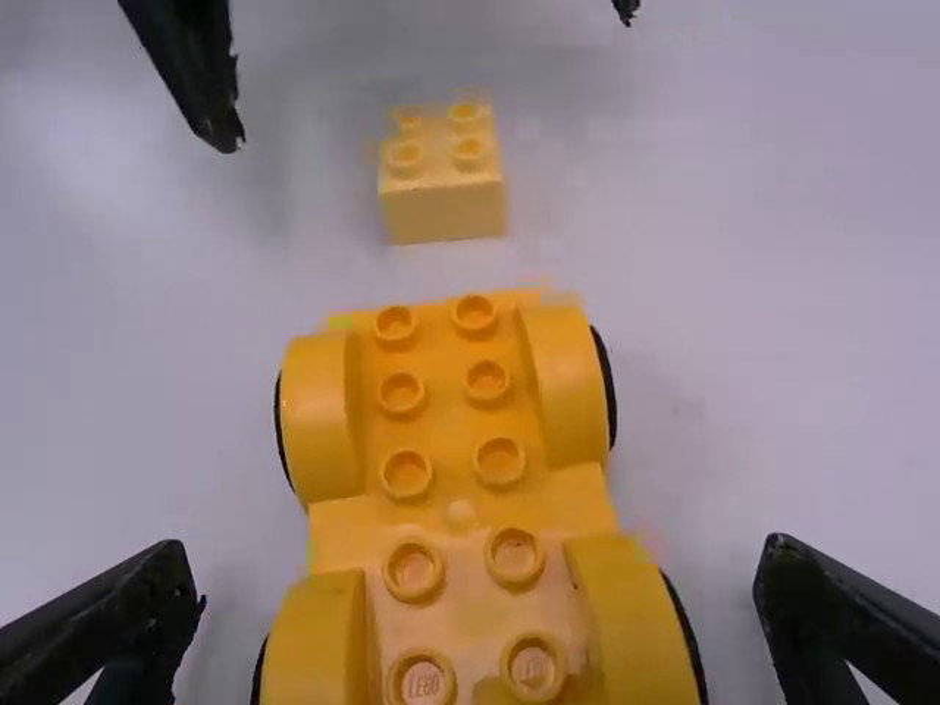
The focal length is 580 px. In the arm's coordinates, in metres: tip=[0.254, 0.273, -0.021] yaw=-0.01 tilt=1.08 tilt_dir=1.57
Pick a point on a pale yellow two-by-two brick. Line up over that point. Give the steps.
Pale yellow two-by-two brick: at (442, 193)
Going straight down, the gripper lands at: (475, 570)
Gap right in the picture ≈ -0.007 m
Gap up in the picture ≈ 0.092 m
Picture right, in the arm's axes = (cos(yaw), sin(yaw)) = (cos(-0.01), sin(-0.01)) = (1.000, -0.010)
Picture up, in the arm's axes = (-sin(yaw), cos(yaw)) = (0.010, 1.000)
Move = gap right · picture right + gap up · picture up = -0.007 · (1.000, -0.010) + 0.092 · (0.010, 1.000) = (-0.006, 0.092) m
Target = tip + move = (0.254, 0.273) + (-0.006, 0.092) = (0.248, 0.365) m
Distance to move = √((-0.006)² + 0.092²) = 0.092 m
Lined up before moving (within 0.02 m)? 0.092 ≥ 0.02, so no
